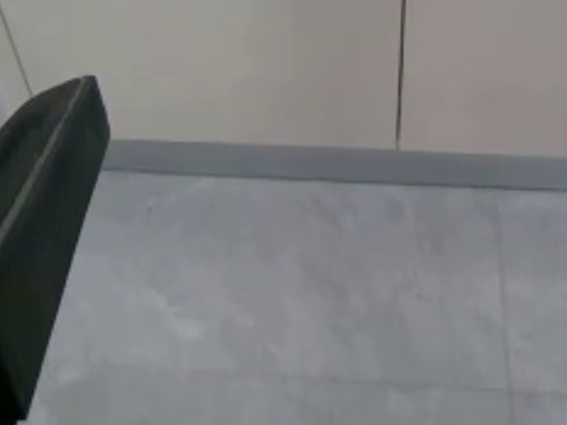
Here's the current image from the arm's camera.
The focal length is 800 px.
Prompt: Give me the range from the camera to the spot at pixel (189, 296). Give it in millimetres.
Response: 902 millimetres

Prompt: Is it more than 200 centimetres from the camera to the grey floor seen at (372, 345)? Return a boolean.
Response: False

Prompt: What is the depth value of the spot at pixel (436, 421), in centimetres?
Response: 78.3 centimetres

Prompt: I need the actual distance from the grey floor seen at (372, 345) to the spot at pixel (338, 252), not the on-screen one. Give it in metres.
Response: 0.129 metres

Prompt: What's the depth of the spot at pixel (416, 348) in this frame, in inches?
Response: 33.0 inches

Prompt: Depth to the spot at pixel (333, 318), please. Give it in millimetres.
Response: 868 millimetres

